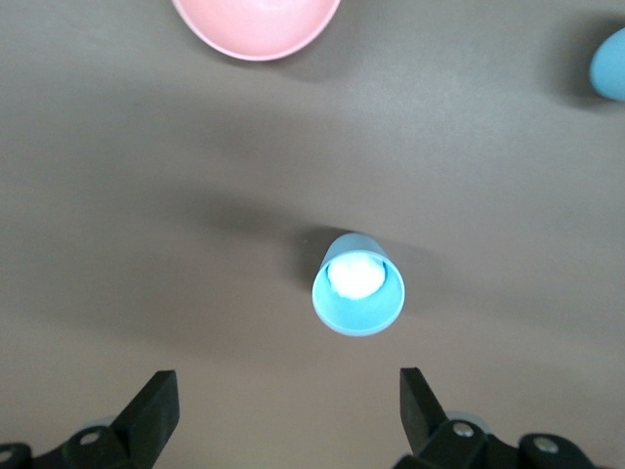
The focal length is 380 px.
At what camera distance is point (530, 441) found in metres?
0.10

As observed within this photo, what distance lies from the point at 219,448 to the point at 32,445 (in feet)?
0.85

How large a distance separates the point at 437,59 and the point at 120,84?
29.1 centimetres

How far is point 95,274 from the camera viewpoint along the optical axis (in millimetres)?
418

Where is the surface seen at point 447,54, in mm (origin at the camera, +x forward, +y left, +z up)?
(327, -116, 158)

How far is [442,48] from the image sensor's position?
1.068 ft

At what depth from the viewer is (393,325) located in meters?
0.41

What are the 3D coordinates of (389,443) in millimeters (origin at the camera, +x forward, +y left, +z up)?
(468, -93, -258)

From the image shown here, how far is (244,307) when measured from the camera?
1.376 feet

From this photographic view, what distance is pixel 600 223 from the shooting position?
364 millimetres

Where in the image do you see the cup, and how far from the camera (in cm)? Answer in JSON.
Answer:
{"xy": [356, 284], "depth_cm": 37.2}

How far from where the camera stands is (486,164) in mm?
354

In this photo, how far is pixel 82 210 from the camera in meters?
0.40

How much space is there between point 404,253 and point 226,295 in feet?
0.65

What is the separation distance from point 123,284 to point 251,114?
0.781 ft

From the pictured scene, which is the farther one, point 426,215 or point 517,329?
point 517,329

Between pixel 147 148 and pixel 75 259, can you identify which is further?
pixel 75 259
